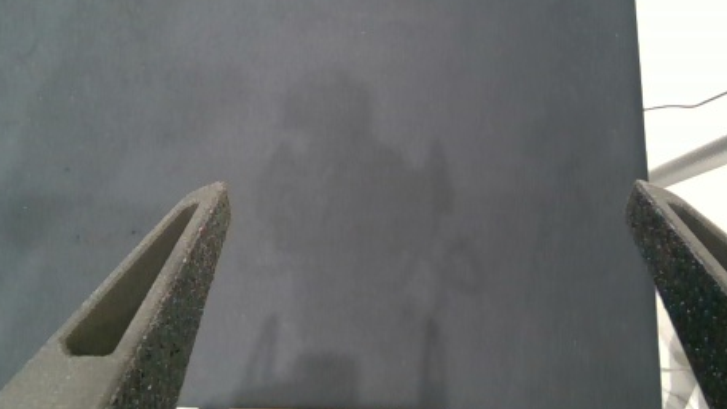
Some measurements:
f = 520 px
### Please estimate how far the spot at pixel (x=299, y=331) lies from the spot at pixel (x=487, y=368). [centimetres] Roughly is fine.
13 cm

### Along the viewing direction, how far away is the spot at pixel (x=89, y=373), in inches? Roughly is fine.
3 in

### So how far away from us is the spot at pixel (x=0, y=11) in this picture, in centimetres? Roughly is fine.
35 cm

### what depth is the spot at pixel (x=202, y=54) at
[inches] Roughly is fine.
14 in

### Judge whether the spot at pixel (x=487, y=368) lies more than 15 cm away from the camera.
Yep

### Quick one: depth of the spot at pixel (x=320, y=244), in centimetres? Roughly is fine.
34 cm

